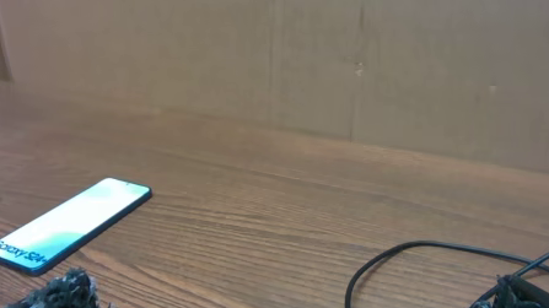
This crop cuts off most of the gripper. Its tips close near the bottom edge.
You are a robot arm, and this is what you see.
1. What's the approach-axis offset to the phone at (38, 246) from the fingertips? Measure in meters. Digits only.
0.243
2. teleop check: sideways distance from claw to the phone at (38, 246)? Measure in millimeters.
262 left
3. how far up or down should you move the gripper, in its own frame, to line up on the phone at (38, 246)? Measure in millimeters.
180 down
